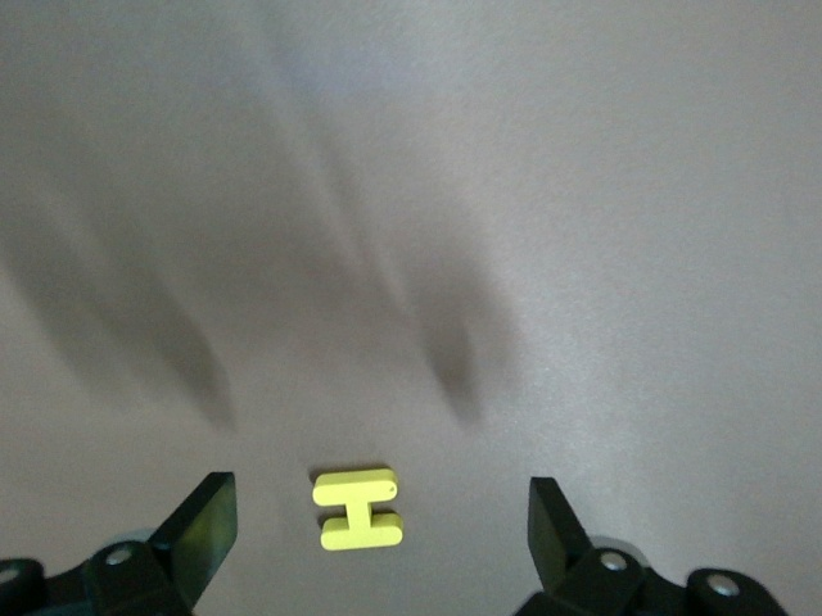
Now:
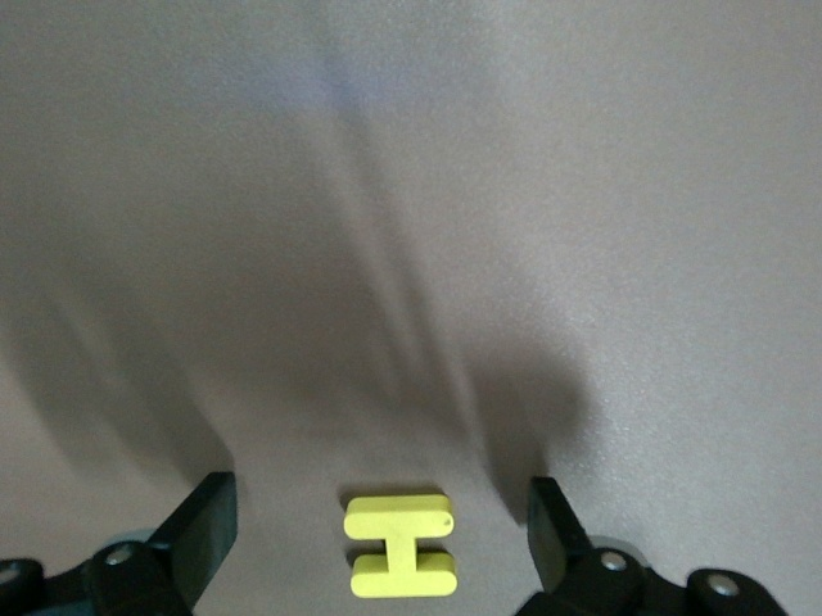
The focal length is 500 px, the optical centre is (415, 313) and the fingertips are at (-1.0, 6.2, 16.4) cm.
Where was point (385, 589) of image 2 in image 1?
[348, 543]
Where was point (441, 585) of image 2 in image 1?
[390, 537]
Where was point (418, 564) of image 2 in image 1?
[372, 522]
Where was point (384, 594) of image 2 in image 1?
[347, 547]
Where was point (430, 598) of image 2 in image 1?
[384, 548]
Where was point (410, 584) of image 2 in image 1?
[366, 538]
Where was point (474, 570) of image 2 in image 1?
[417, 525]
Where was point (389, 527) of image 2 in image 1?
[348, 495]
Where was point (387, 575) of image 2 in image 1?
[348, 532]
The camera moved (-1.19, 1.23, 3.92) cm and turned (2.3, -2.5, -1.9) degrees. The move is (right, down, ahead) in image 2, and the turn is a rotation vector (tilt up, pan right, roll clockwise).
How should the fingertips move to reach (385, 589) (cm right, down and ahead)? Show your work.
Same point in image 1: (348, 543)
Lens distortion: small
Corrected for the turn = (348, 543) rotated by (-2.3, 2.5, 1.9) degrees = (361, 564)
Shift in y = 564 − 589 = -25 px
Pixels from centre = 564 − 313 = 251 px
Depth = (focal length × move down − pixels from centre × move ahead) / shift = (500 × 1.23 − 251 × 3.92) / (-25) = (615 − 983.92) / (-25) = -368.92 / (-25) = 14.8 cm
Right of the camera = (x − centre x) × depth / focal length = (385 − 415) × 14.8 / 500 = -0.9 cm
Down from the camera = (y − centre y) × depth / focal length = (589 − 313) × 14.8 / 500 = 8.2 cm
Offset = (right, down, depth) − fingertips = (-0.9, 8.2, 14.8) − (-1.0, 6.2, 16.4) = (0.1, 2.0, -1.6) cm
Is that point where the fingertips would close? no
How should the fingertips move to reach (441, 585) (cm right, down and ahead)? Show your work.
Same point in image 1: (390, 537)
Lens distortion: small
Corrected for the turn = (390, 537) rotated by (-2.3, 2.5, 1.9) degrees = (404, 561)
Shift in x = 404 − 441 = -37 px
Pixels from centre = 404 − 415 = -11 px
Depth = (focal length × move right − pixels from centre × move ahead) / shift = (500 × (-1.19) − (-11) × 3.92) / (-37) = (-595 − (-43.12)) / (-37) = -551.88 / (-37) = 14.9 cm
Right of the camera = (x − centre x) × depth / focal length = (441 − 415) × 14.9 / 500 = 0.8 cm
Down from the camera = (y − centre y) × depth / focal length = (585 − 313) × 14.9 / 500 = 8.1 cm
Offset = (right, down, depth) − fingertips = (0.8, 8.1, 14.9) − (-1.0, 6.2, 16.4) = (1.8, 1.9, -1.5) cm
Is that point where the fingertips would close? no
